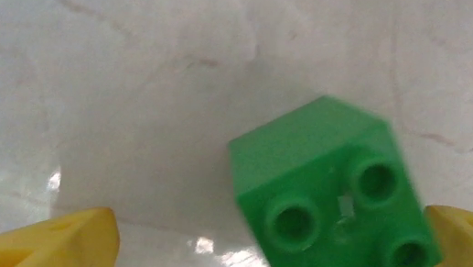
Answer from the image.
**Guess how far the green lego at pixel 326,196 is from the lens. Use centimetres.**
Approx. 6.5 centimetres

**How far left or right of the fingertips is the green lego at pixel 326,196 in centimetres?**
1.0 centimetres to the right

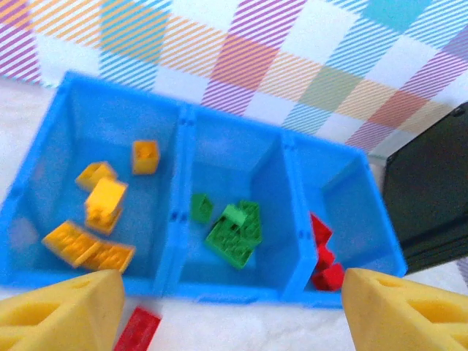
**Guess how far the green lego at pixel 202,206 is from the lens. Use centimetres.**
Approx. 41.3 centimetres

**How far left or right of the fingertips is the green lego at pixel 202,206 in centimetres?**
4.0 centimetres to the left

